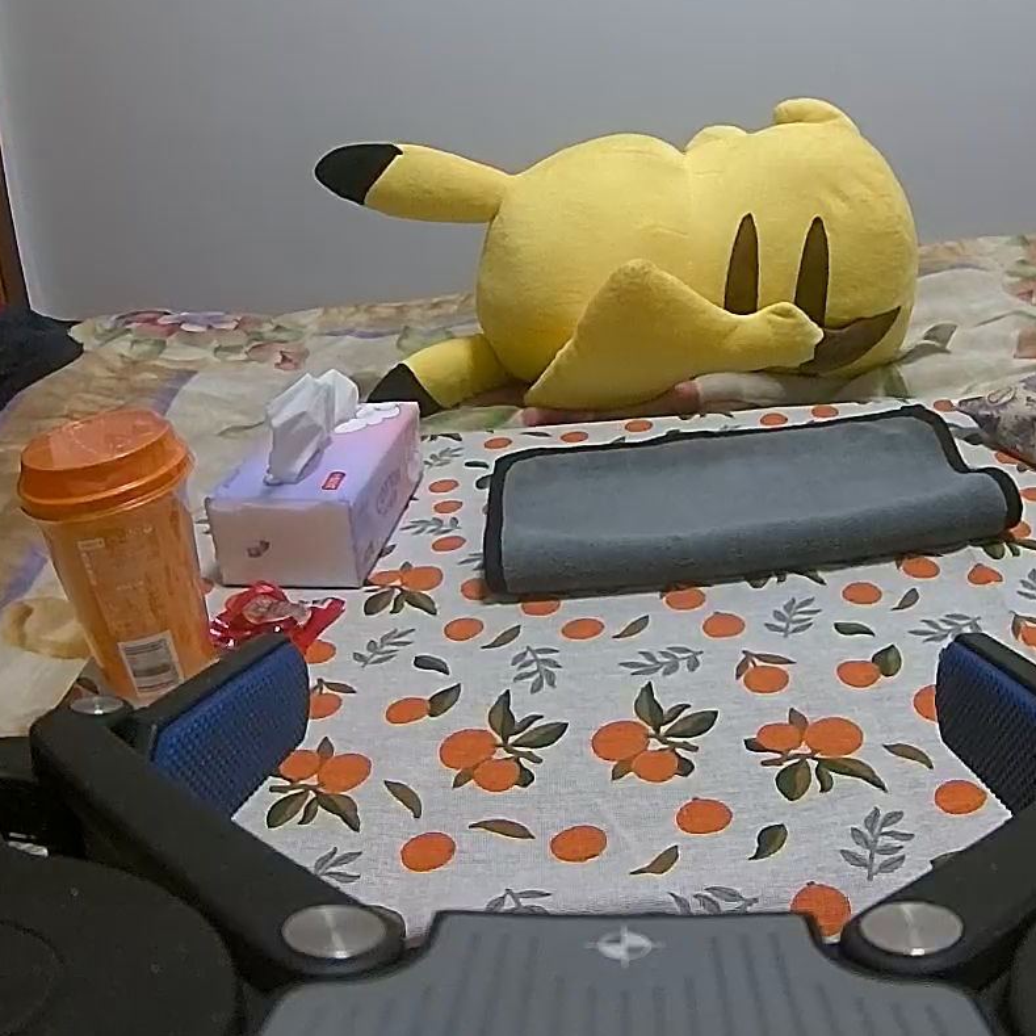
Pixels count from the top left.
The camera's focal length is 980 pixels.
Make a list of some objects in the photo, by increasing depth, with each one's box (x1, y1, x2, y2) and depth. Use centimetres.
1. orange plastic cup: [18, 410, 215, 704]; 36.3 cm
2. red candy wrapper: [209, 582, 345, 651]; 48.4 cm
3. tissue box: [206, 403, 420, 587]; 51.5 cm
4. gray cloth mat: [485, 407, 1022, 596]; 55.9 cm
5. yellow pikachu plush toy: [316, 100, 917, 414]; 71.6 cm

